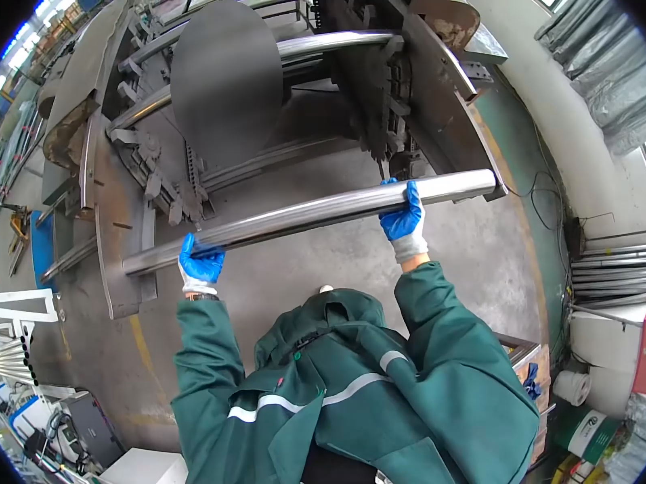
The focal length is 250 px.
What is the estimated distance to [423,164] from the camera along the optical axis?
1.058 meters

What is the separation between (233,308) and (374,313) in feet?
3.185

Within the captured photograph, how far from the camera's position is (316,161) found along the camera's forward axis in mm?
1410

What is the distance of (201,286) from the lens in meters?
0.430

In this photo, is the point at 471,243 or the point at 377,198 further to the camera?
the point at 471,243

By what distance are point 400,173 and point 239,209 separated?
95.8 centimetres

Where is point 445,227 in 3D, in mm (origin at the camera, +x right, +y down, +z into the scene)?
(797, -103, 1474)

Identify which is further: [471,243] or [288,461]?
[471,243]

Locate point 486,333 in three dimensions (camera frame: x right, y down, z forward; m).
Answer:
(0.205, 0.114, 0.247)

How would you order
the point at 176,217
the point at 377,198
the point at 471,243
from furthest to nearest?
1. the point at 471,243
2. the point at 176,217
3. the point at 377,198

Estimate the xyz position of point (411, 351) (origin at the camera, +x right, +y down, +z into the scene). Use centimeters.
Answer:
(15.8, 19.5, 39.4)

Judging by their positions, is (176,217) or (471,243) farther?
(471,243)

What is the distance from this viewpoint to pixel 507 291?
4.471ft

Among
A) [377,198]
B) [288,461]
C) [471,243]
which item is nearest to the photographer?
[288,461]

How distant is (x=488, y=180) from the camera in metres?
0.454

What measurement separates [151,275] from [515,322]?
2.069 metres

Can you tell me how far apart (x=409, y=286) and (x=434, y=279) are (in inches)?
1.91

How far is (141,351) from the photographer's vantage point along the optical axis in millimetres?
1243

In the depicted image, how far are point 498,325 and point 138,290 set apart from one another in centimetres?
197.3

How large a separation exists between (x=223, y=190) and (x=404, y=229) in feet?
4.190

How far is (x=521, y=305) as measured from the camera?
134.6 cm

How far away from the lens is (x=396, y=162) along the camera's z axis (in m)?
1.083

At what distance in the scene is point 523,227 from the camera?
55.76 inches
